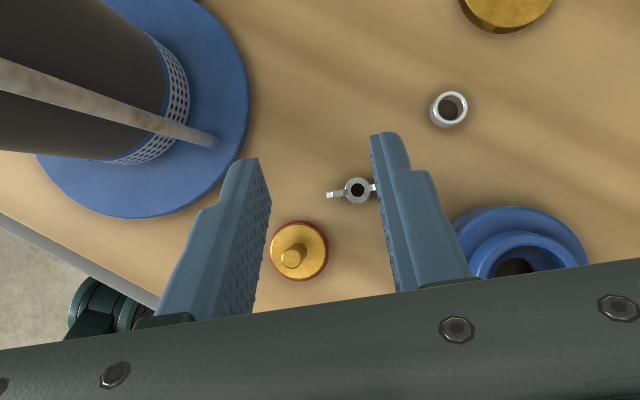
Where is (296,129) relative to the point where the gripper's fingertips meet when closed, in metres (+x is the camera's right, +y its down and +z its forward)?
(-0.014, -0.035, 0.121)

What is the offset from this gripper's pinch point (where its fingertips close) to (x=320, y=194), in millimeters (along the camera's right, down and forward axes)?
(1, 7, 121)

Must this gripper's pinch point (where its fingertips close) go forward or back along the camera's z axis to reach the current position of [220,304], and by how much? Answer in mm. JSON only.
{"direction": "back", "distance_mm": 59}

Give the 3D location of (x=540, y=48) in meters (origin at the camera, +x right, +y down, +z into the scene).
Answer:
(0.135, -0.092, 0.260)

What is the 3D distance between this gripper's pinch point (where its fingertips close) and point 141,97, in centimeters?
11.0

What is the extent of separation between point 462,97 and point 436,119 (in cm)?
1.9

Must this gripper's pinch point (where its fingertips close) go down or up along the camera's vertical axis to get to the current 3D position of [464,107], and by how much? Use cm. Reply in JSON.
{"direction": "up", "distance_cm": 4.4}

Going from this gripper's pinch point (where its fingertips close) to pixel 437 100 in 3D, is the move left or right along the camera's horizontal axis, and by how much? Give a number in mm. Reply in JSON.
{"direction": "right", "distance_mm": 70}

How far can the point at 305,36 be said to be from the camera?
272 mm

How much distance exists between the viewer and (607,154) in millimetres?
258

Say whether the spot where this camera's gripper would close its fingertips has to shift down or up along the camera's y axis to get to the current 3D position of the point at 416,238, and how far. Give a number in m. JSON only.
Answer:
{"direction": "down", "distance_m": 0.019}

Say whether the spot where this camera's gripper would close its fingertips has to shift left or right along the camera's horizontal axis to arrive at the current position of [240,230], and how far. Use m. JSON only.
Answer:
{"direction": "left", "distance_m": 0.021}

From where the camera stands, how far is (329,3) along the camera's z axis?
270 millimetres

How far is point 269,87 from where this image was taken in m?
0.274

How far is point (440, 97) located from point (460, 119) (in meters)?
0.018

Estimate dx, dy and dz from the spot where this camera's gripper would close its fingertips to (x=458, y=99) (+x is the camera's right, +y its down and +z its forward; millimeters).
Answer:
(83, -49, 102)

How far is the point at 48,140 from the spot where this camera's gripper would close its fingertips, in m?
0.113

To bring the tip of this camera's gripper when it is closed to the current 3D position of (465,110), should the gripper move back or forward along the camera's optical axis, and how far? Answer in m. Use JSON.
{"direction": "forward", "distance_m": 0.098}

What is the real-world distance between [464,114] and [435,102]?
0.060 ft

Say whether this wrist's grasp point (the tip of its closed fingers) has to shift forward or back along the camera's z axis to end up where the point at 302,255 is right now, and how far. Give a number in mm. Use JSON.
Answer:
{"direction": "forward", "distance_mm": 92}
